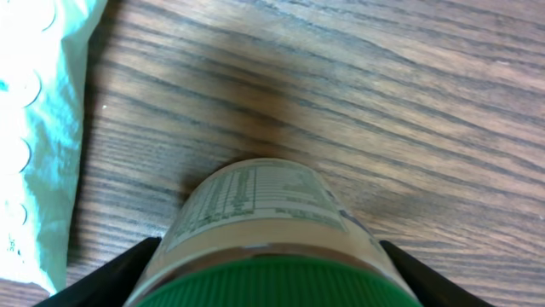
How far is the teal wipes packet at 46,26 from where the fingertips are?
Around 9.0 cm.
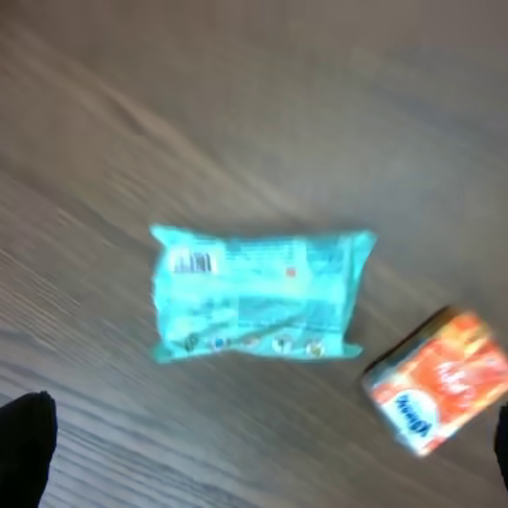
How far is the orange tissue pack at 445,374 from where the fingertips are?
Around 19.6 cm.
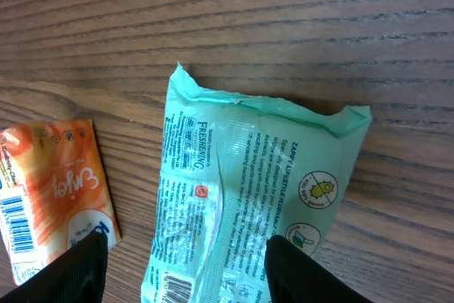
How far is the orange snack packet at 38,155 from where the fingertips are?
Around 8.2 cm.
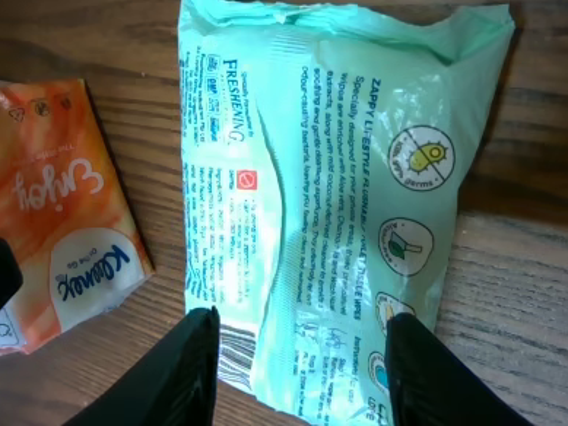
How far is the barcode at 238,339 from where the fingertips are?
Around 5.0 cm.
